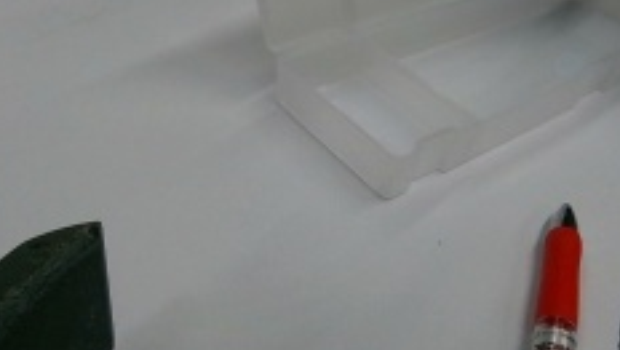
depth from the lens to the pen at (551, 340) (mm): 156
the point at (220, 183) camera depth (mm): 209
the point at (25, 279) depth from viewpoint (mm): 72
